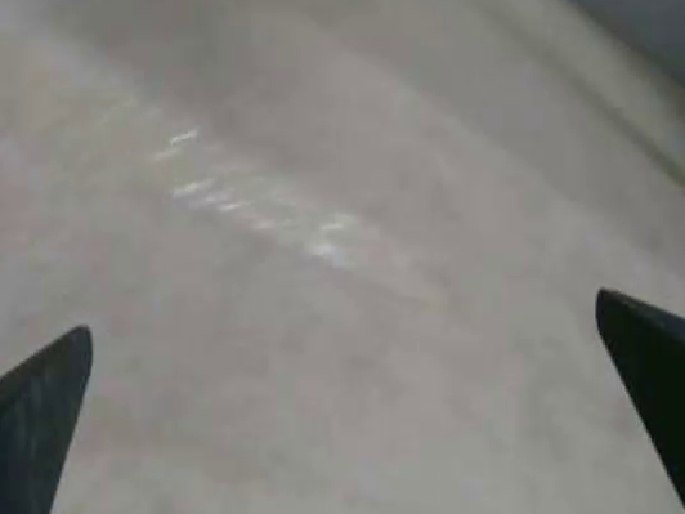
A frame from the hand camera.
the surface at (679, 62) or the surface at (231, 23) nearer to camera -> the surface at (231, 23)
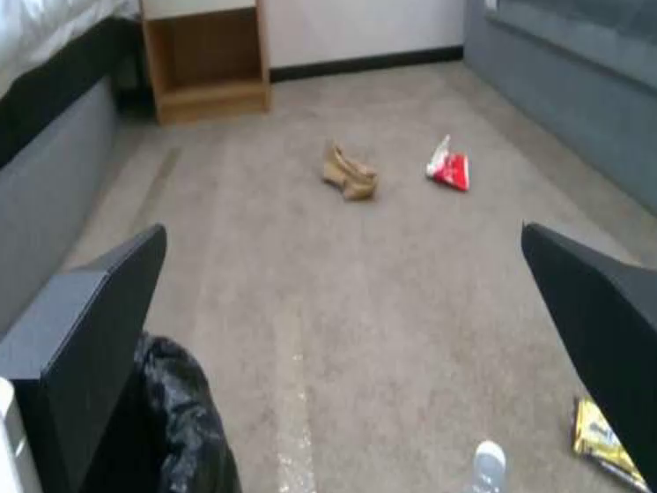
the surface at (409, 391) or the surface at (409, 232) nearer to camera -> the surface at (409, 391)
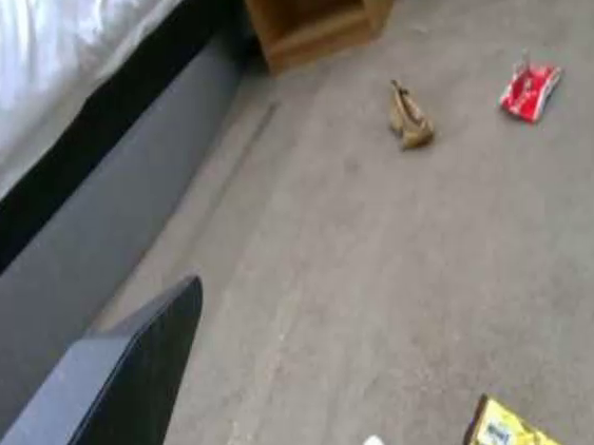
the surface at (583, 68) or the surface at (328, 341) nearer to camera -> the surface at (328, 341)
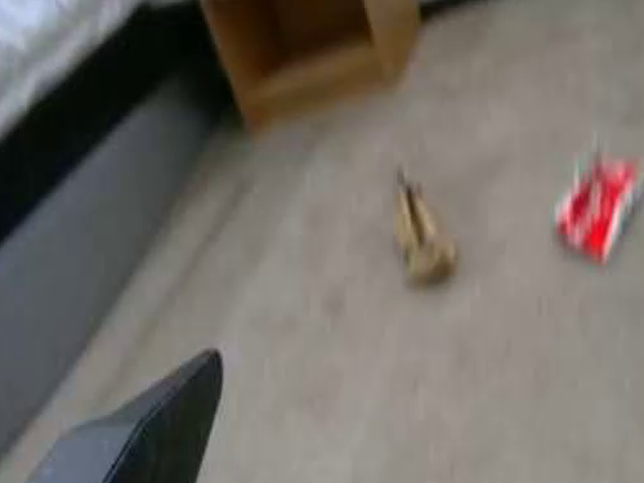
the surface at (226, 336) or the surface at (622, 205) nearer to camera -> the surface at (622, 205)
